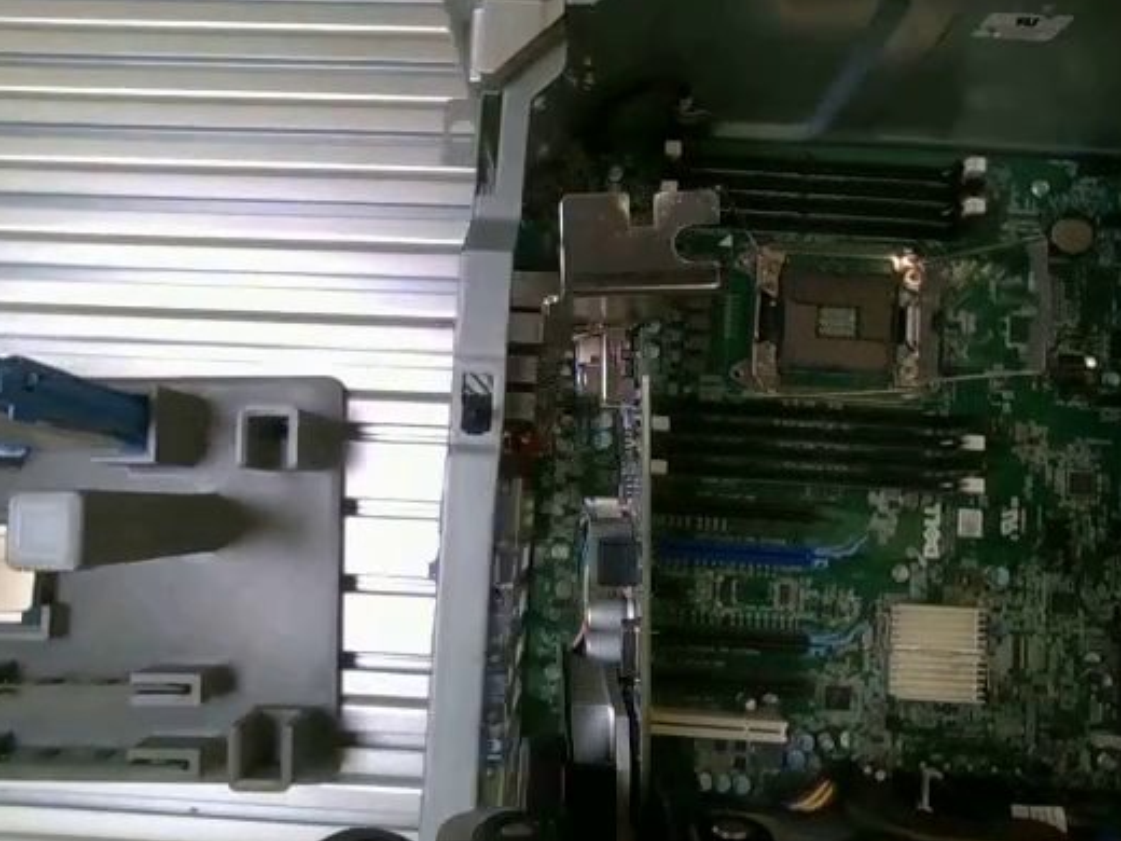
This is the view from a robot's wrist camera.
sensor-to-heatsink at (938, 643) distance (inches): 15.6
the heatsink at (938, 643) grip opening (inches): 1.8
